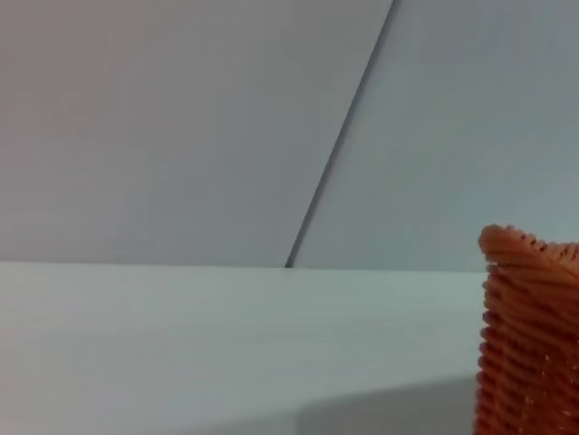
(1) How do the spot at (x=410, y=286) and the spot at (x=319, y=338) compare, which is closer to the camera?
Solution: the spot at (x=319, y=338)
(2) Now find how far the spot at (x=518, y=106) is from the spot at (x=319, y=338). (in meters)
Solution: 0.182 m
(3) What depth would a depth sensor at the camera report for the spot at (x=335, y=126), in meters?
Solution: 0.431 m
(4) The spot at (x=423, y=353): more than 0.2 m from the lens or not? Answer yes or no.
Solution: yes
